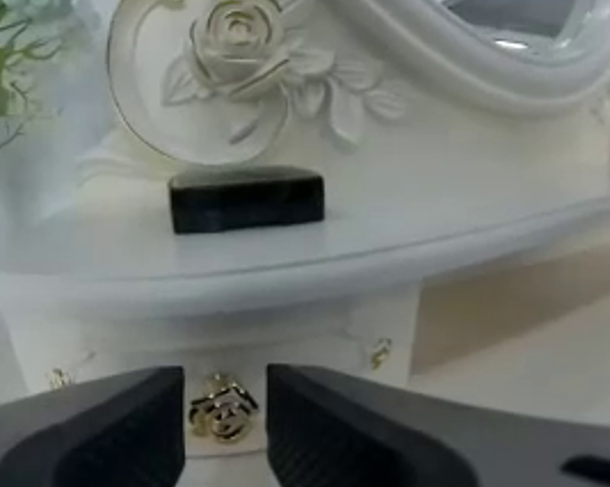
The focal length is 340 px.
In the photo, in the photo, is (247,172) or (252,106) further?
(252,106)

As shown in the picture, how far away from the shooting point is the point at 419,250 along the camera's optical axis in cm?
11.9

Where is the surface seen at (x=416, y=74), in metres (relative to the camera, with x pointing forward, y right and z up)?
(0.234, 0.086, 0.120)

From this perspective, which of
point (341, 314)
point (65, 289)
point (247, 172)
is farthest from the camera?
point (247, 172)

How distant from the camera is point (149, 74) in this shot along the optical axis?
0.18 meters

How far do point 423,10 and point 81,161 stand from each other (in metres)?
0.26

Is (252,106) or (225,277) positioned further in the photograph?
(252,106)

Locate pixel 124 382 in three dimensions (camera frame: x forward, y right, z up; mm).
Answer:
(87, -49, -41)

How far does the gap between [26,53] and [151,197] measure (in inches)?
4.54

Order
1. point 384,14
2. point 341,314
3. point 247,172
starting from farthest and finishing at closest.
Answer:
point 384,14 → point 247,172 → point 341,314

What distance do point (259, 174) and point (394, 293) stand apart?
77mm

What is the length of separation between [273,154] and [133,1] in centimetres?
13.6

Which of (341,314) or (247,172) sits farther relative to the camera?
(247,172)

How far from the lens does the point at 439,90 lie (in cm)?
24.4

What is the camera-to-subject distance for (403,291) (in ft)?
0.48

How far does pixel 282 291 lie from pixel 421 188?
19.9 cm

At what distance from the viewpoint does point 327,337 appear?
14.5 cm

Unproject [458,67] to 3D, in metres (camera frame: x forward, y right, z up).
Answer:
(0.232, 0.117, 0.124)

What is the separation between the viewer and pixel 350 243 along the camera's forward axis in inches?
4.88

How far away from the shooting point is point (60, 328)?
4.06 inches

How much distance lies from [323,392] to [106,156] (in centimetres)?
19.4

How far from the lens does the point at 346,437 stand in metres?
0.07

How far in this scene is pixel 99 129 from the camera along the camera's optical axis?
0.677 ft
